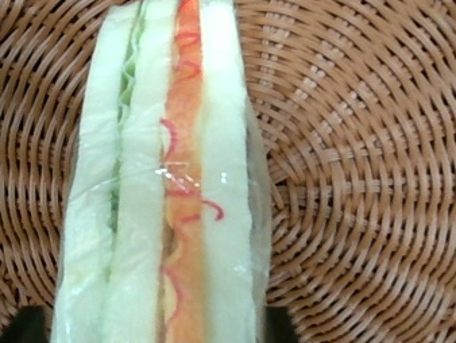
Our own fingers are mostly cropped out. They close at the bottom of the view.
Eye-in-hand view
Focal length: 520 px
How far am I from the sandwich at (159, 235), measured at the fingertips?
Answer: 1.8in
